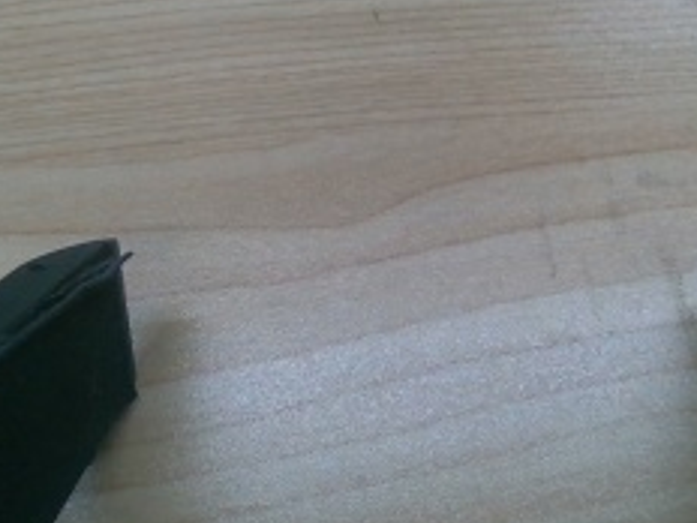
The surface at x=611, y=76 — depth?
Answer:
The camera is 5.0in from the surface at x=611, y=76.
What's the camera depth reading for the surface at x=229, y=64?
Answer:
Roughly 5.2in.
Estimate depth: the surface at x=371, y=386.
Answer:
It's 4.2in away.
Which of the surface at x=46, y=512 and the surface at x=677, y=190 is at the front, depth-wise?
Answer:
I'd say the surface at x=46, y=512.
